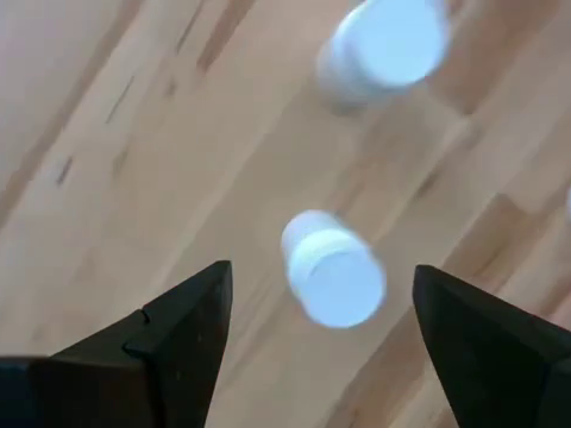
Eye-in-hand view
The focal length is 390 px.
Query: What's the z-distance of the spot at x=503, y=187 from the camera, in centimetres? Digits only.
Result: 23.0
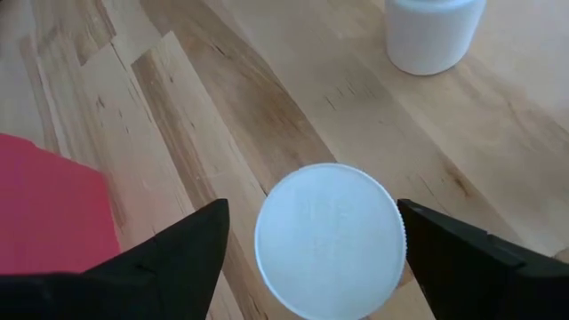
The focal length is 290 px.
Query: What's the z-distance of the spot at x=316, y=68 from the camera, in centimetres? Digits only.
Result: 17.2
